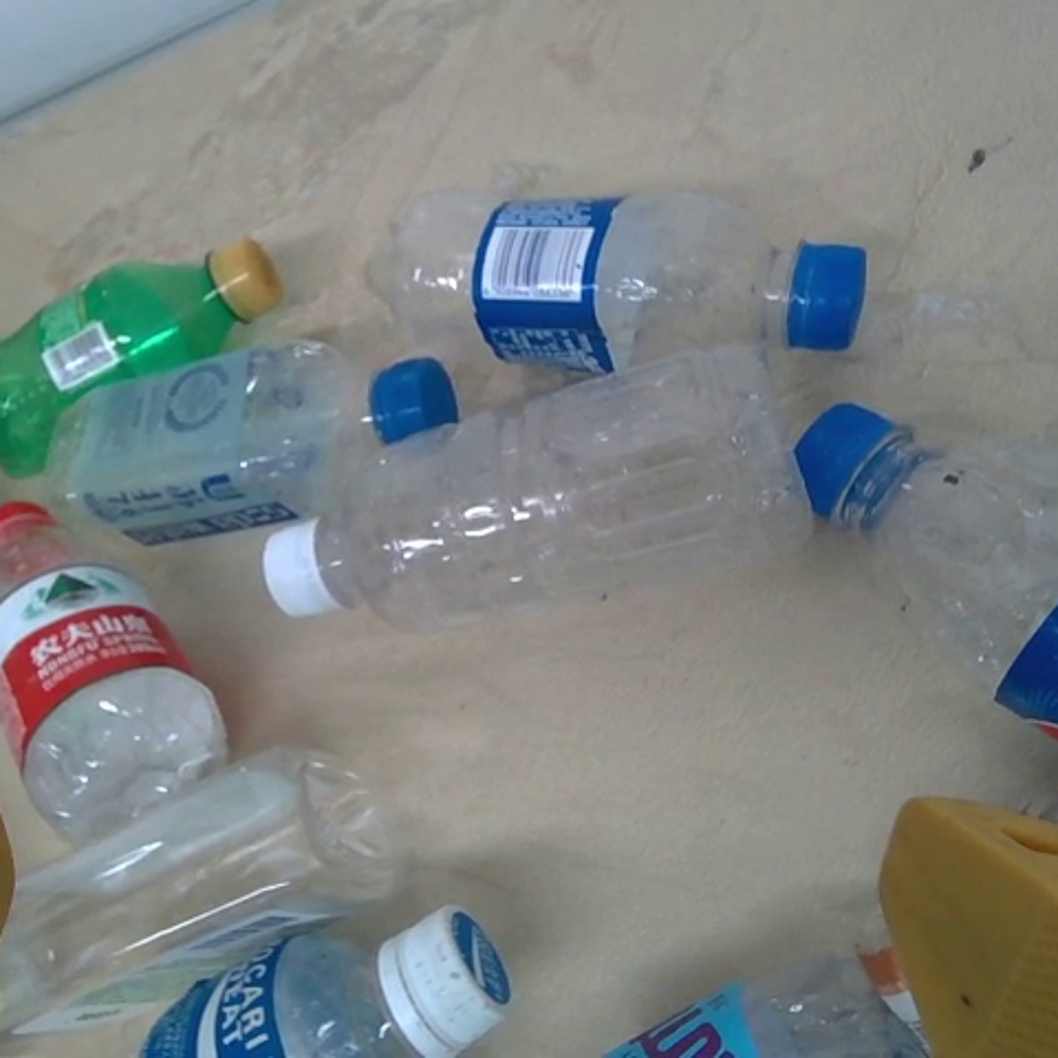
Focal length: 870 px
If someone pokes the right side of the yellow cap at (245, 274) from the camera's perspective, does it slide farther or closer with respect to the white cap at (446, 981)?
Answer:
farther
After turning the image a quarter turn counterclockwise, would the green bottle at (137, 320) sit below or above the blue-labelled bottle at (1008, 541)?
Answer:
below
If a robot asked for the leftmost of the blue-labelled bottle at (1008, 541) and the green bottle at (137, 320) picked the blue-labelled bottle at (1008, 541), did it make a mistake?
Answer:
yes
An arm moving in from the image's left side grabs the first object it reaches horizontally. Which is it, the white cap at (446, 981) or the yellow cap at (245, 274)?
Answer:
the yellow cap
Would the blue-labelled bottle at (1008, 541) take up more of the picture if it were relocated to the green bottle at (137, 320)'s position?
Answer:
no
